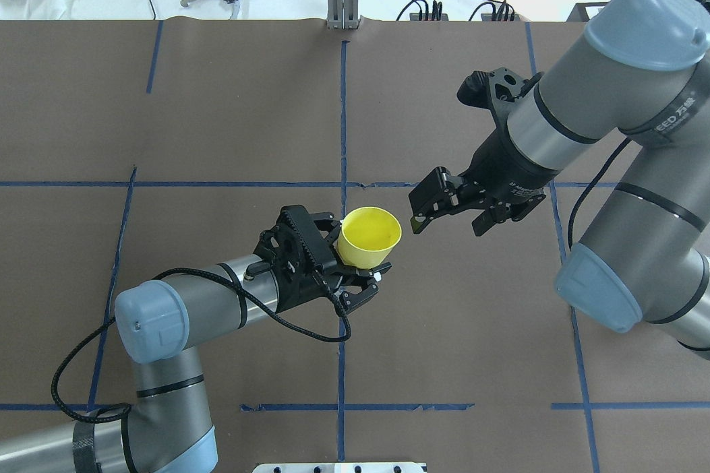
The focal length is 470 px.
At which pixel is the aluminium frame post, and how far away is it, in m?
(342, 13), 0.991 m
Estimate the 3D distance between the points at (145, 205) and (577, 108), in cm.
75.8
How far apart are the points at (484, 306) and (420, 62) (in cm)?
53.4
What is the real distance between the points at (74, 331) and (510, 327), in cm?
73.7
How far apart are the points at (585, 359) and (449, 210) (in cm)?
45.2
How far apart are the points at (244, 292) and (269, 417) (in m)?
0.34
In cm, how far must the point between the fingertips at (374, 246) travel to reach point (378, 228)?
2.7
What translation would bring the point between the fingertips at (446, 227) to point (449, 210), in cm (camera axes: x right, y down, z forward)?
-1.2, -1.6, -7.5
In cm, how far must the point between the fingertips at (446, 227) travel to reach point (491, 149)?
15.3
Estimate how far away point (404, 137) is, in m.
0.94
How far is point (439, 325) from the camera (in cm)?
80.1
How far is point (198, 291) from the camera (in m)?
0.47
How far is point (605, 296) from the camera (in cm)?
38.5
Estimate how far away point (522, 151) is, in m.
0.43
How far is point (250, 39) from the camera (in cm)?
102.4
